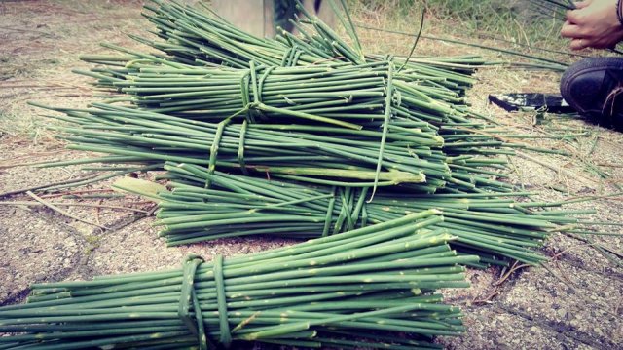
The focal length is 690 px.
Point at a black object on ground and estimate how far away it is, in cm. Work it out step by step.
Pixel: (531, 101)
Edges: (489, 98), (574, 109)
Apparent span = sqrt((574 - 489)^2 + (109 - 98)^2) = 86 px
Physical span: about 14.5 cm
Distance from the camera = focal length * physical span / apparent span = 690 * 14.5 / 86 = 116.3 cm
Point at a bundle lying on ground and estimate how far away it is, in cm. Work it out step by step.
Pixel: (276, 150)
Edges: (51, 127), (510, 185)
Apparent span = sqrt((510 - 51)^2 + (185 - 127)^2) = 463 px
Physical span: about 48.1 cm
Distance from the camera = focal length * physical span / apparent span = 690 * 48.1 / 463 = 71.7 cm
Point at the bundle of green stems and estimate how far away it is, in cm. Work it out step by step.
Pixel: (346, 213)
Edges: (120, 185), (591, 213)
Apparent span = sqrt((591 - 120)^2 + (213 - 185)^2) = 472 px
Physical span: about 48.2 cm
Distance from the camera = focal length * physical span / apparent span = 690 * 48.2 / 472 = 70.5 cm
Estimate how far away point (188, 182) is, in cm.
73.5
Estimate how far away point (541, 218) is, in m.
0.711
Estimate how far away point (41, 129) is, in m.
0.964
